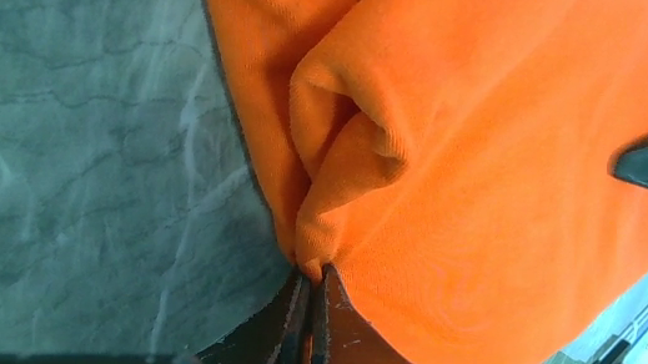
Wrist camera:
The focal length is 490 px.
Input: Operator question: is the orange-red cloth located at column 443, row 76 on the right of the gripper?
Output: yes
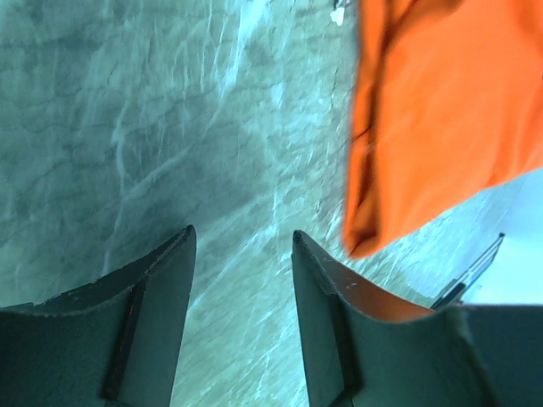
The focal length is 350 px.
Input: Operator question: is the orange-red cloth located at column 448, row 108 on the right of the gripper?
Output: yes
